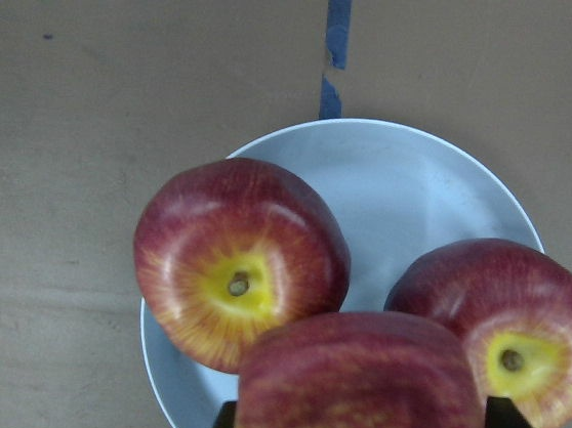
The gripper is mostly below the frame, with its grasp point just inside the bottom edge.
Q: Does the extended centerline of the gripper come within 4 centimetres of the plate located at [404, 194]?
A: Nope
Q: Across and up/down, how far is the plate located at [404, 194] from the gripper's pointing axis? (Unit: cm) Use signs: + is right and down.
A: (2.2, -7.7)
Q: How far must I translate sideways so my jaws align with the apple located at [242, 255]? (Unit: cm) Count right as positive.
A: -4.0
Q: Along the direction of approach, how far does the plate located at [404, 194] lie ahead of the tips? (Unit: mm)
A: 66
